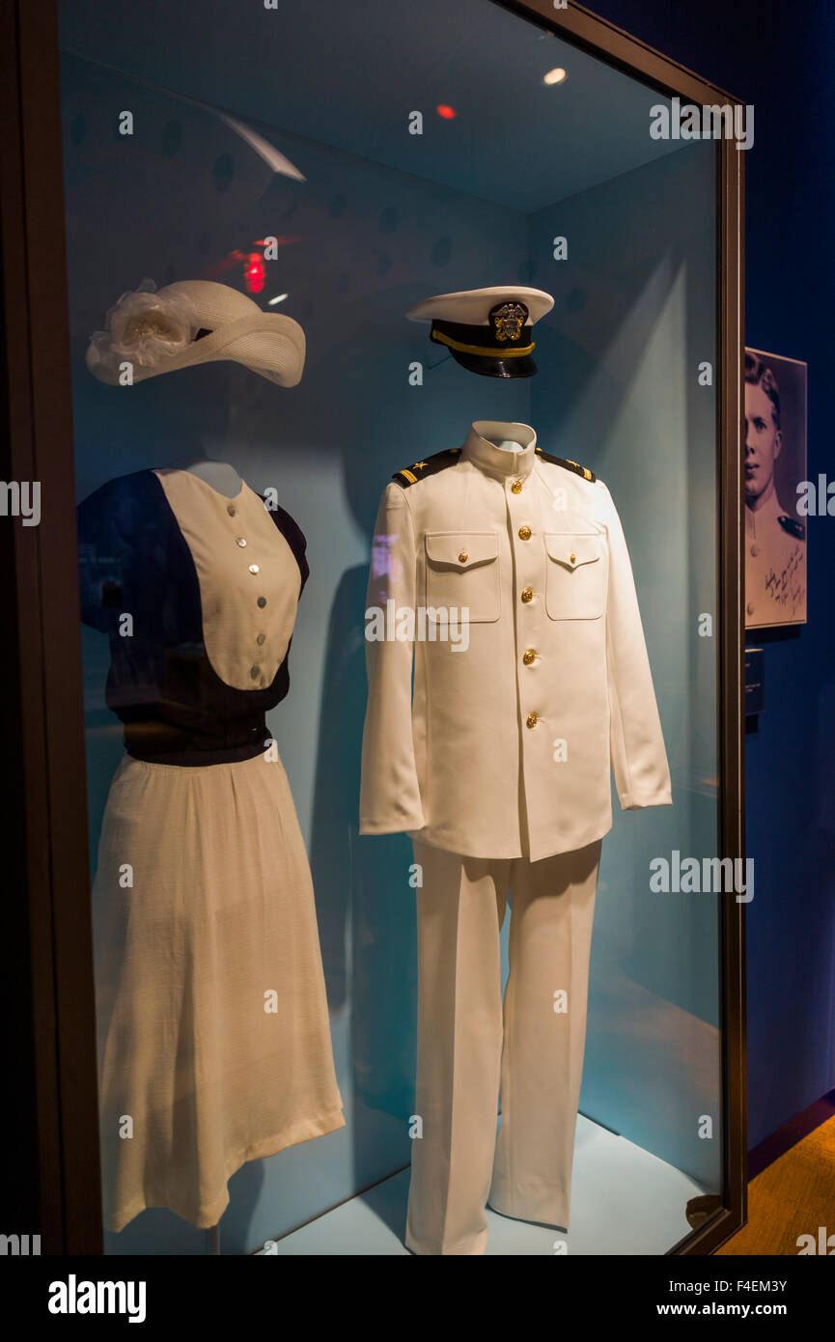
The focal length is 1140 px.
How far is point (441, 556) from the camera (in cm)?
215.3
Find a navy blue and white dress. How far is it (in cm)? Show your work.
Pixel: (202, 851)
Edges: (185, 475), (212, 1221)
Apparent span = sqrt((212 - 185)^2 + (1221 - 475)^2) = 746 px
Real span ≈ 121.0 cm
Depth = focal length * real span / apparent span = 1140 * 121.0 / 746 = 184.9 cm
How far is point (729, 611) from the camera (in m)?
2.530
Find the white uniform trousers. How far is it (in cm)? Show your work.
Pixel: (498, 1042)
Edges: (478, 1251), (514, 860)
Apparent span = sqrt((514 - 478)^2 + (1251 - 860)^2) = 393 px
Real span ≈ 78.7 cm
Depth = focal length * real span / apparent span = 1140 * 78.7 / 393 = 228.3 cm
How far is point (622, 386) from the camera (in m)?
2.479
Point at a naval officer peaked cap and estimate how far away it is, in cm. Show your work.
Pixel: (487, 327)
Edges: (405, 314), (532, 334)
Apparent span = sqrt((532 - 405)^2 + (334 - 314)^2) = 129 px
Real span ≈ 24.9 cm
Depth = focal length * real span / apparent span = 1140 * 24.9 / 129 = 220.0 cm
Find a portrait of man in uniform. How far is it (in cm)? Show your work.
Pixel: (773, 489)
Edges: (773, 354), (773, 623)
Apparent span = 623 - 354 = 269 px
Real span ≈ 67.6 cm
Depth = focal length * real span / apparent span = 1140 * 67.6 / 269 = 286.5 cm
